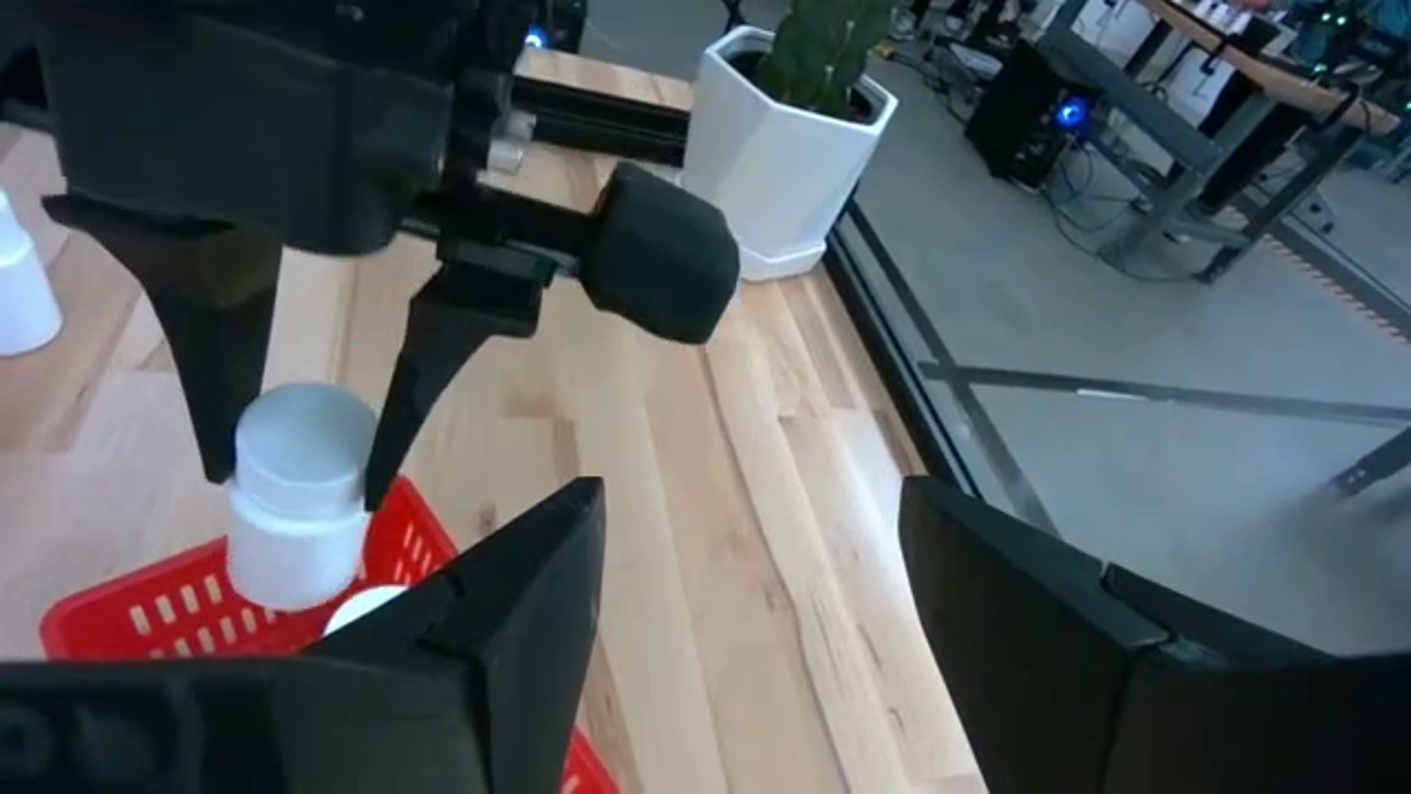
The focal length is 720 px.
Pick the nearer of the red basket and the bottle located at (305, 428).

The bottle

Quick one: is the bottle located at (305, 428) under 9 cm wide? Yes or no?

Yes

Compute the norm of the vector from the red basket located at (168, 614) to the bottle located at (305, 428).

10.7 cm

